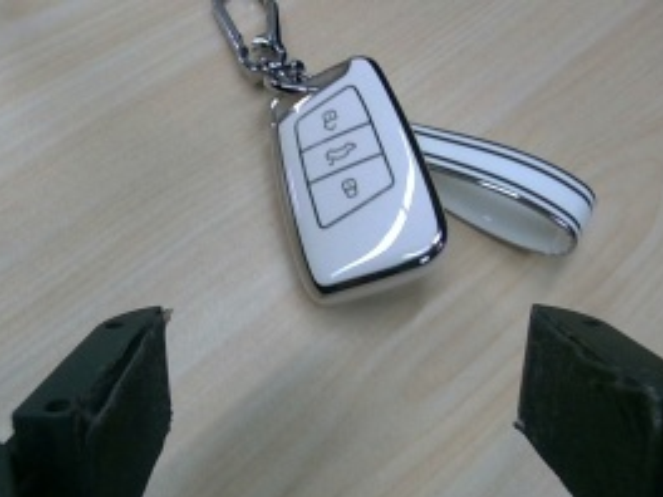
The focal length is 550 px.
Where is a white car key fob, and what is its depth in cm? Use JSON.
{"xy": [365, 217], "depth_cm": 14.2}
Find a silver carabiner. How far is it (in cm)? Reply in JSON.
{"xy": [264, 61], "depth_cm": 17.5}
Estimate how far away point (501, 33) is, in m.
0.20
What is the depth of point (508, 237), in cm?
16.2
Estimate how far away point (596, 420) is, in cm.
7.8
